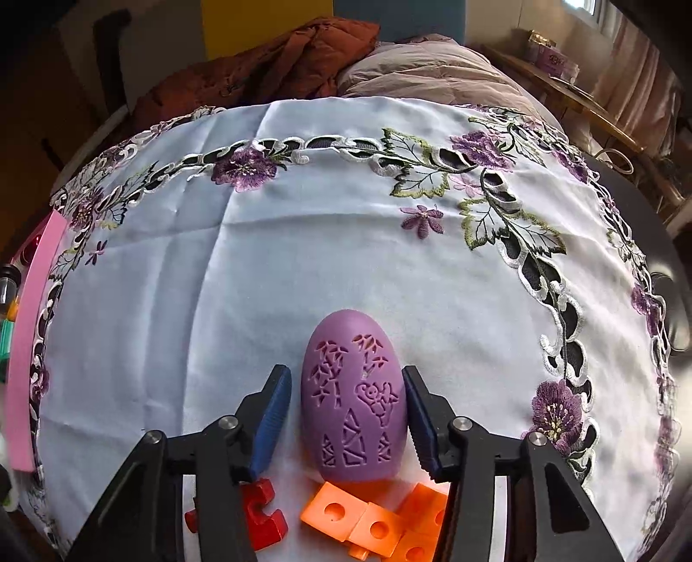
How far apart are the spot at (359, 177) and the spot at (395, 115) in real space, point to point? around 11.2 centimetres
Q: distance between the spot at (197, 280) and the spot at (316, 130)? around 16.6 centimetres
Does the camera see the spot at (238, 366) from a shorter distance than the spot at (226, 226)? yep
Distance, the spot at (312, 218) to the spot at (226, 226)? around 5.7 centimetres
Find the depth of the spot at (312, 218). around 15.7 centimetres
